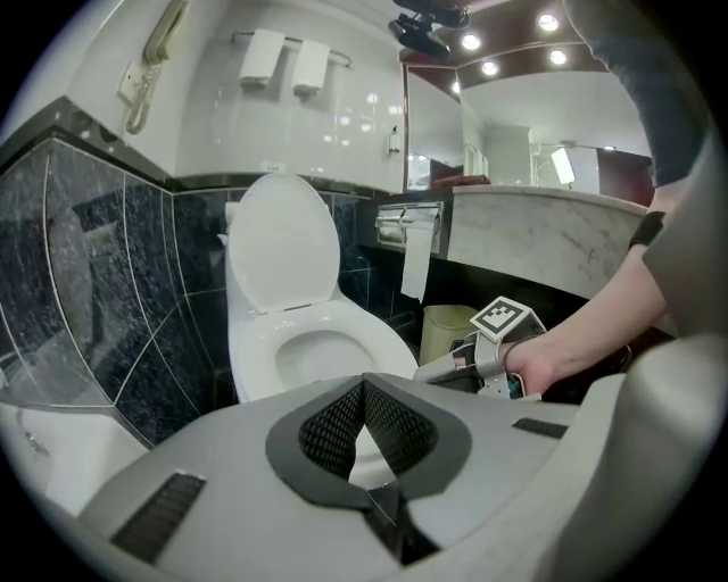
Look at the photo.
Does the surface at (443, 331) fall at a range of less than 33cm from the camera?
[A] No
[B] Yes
[A] No
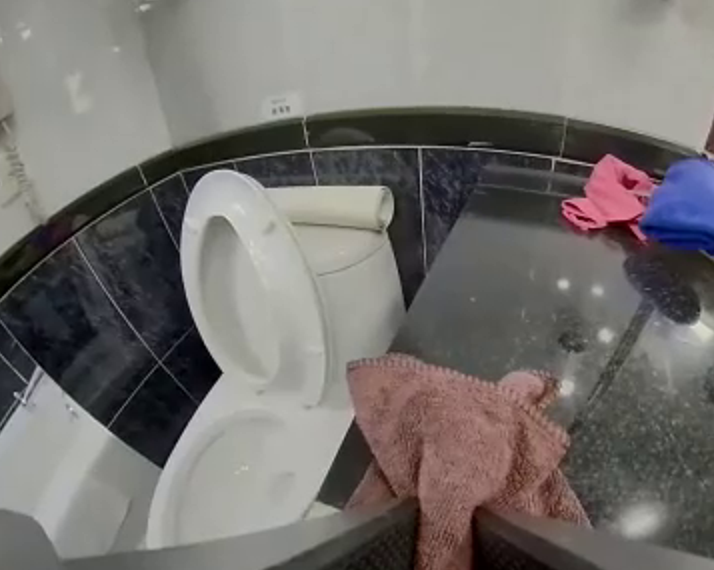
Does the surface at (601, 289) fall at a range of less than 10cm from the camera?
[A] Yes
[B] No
[B] No
